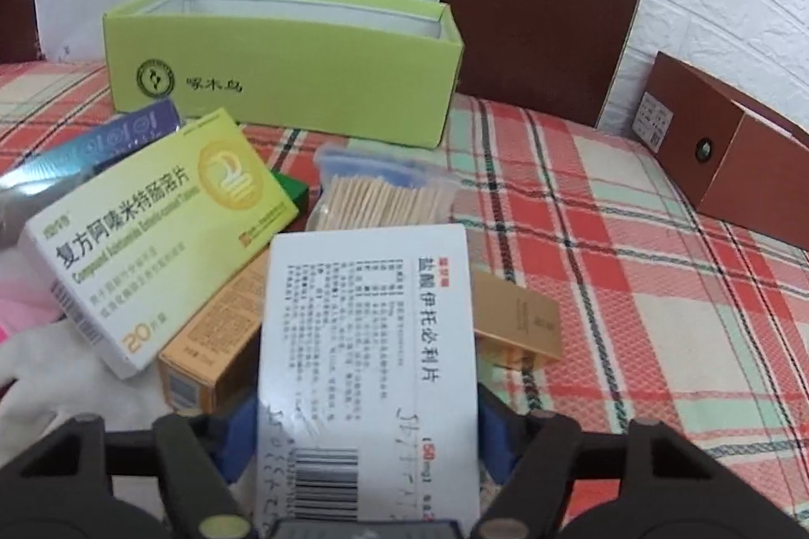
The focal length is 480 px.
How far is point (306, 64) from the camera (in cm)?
32.0
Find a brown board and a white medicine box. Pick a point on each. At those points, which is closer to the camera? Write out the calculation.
Brown board: at (542, 2), depth ≈ 40.8 cm
White medicine box: at (369, 367), depth ≈ 13.1 cm
Comparison: 13.1 < 40.8
Closer to the camera: white medicine box
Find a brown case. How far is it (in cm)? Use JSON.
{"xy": [759, 169], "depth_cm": 32.3}
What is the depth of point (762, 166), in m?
0.321
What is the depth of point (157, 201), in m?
0.176
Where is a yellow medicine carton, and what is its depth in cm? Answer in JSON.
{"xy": [164, 239], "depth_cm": 17.3}
